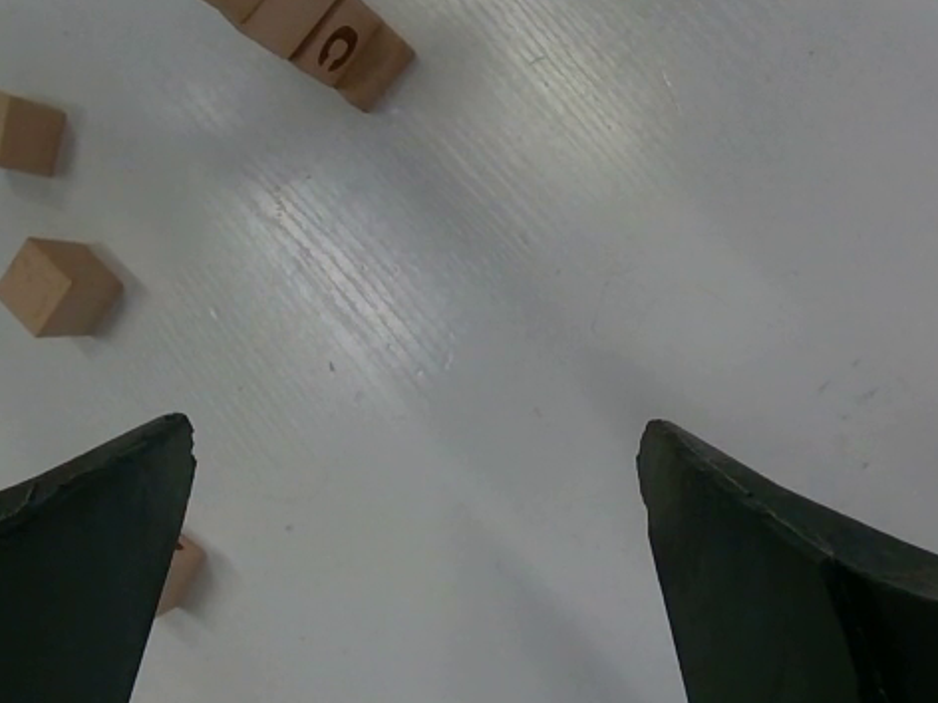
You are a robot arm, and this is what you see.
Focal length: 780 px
Query: If the wood block located at (56, 284) were shoved sideways into the small light-brown wooden cube located at (388, 56), which side of the wood block located at (56, 284) would take the hit, left or right, as the camera sees it?
a. right
b. left
Result: a. right
Query: An arm moving in from the image's right side grabs the first object it reaches horizontally. Which is it, the wood block located at (56, 284) or the small light-brown wooden cube located at (388, 56)?
a. the small light-brown wooden cube
b. the wood block
Result: a. the small light-brown wooden cube
